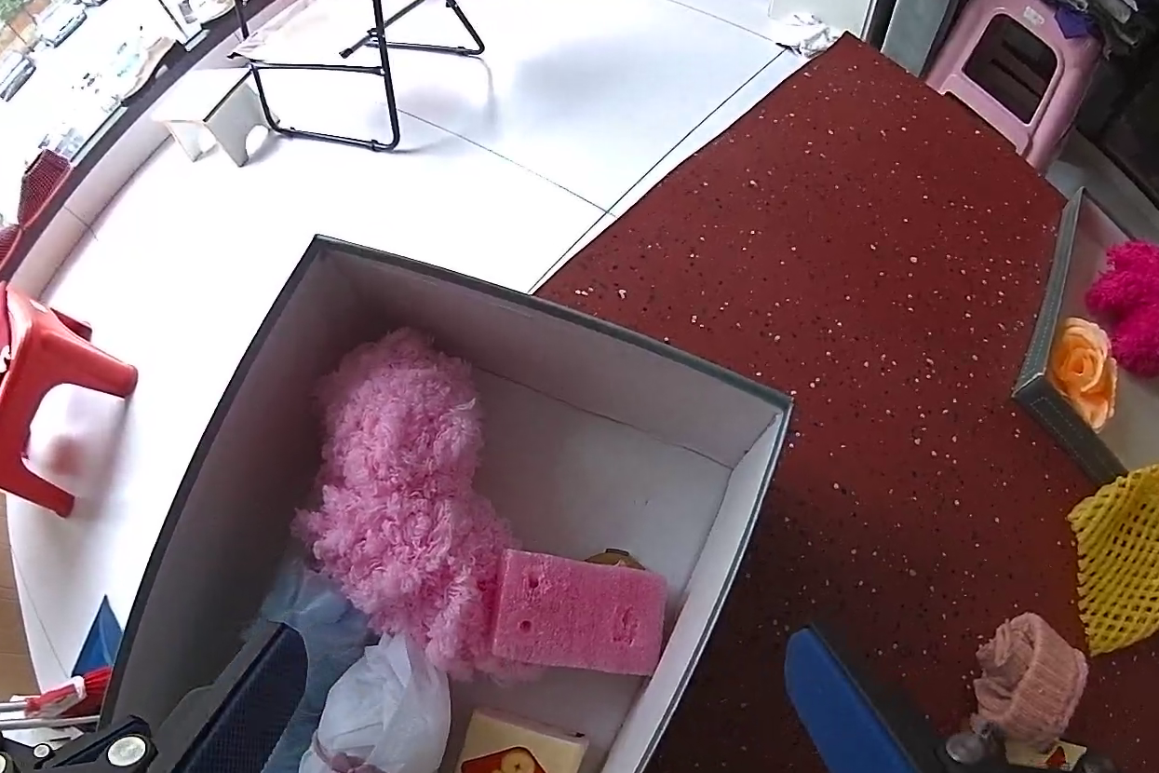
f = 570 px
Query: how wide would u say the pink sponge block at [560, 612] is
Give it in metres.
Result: I'd say 0.042 meters.
